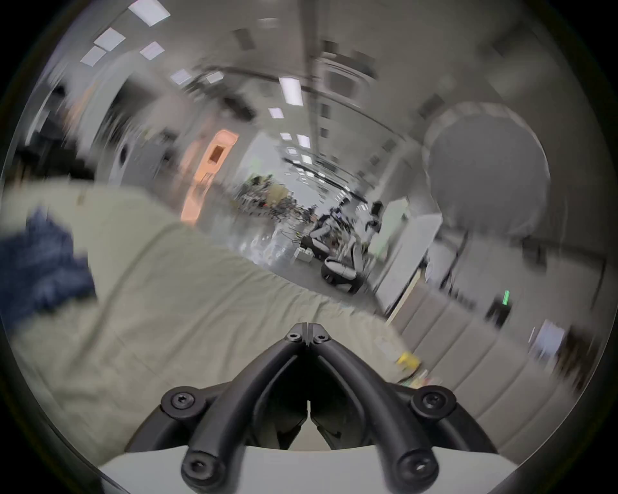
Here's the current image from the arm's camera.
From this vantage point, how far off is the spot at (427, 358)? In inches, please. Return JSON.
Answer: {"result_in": 23.4}
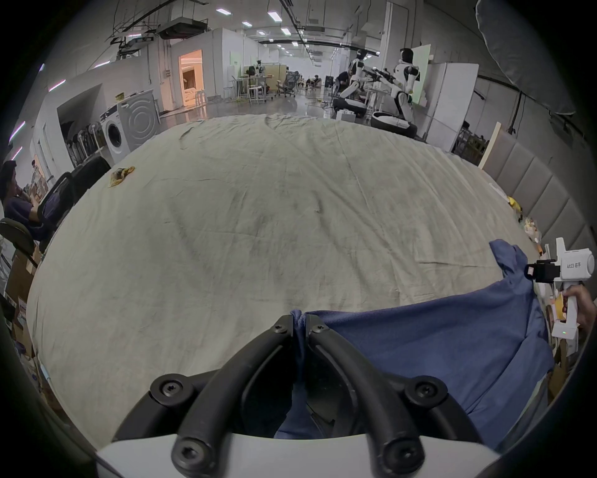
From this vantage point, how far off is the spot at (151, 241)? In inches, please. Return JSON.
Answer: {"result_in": 8.0}
